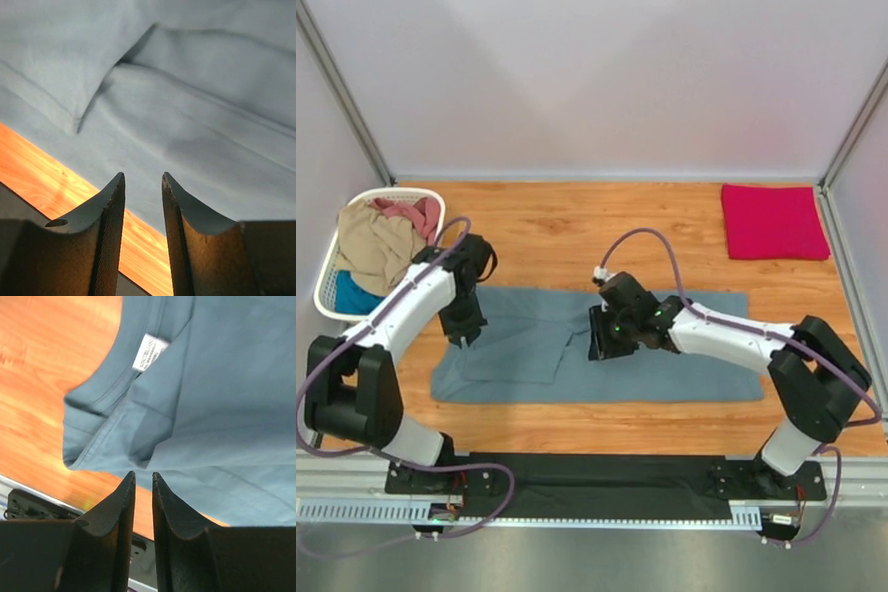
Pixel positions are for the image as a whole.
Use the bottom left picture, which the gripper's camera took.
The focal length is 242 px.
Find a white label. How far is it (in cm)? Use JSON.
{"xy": [149, 351], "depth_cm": 17.2}
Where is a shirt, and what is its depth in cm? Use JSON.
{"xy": [240, 407], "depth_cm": 18.4}
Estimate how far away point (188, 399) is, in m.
0.189
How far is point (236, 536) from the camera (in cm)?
3.2
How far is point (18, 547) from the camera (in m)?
0.031
